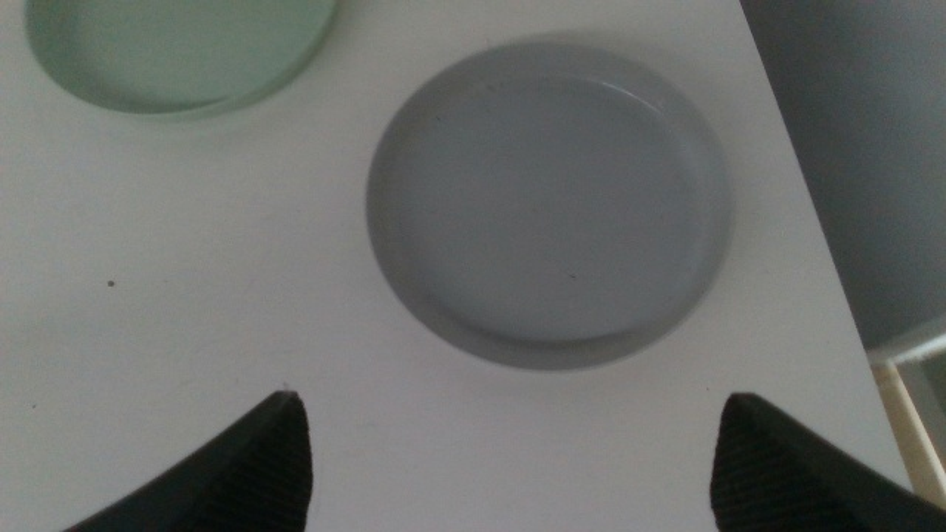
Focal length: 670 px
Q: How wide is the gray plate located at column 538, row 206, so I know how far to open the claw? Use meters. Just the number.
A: 0.194
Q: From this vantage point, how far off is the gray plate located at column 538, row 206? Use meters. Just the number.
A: 0.364
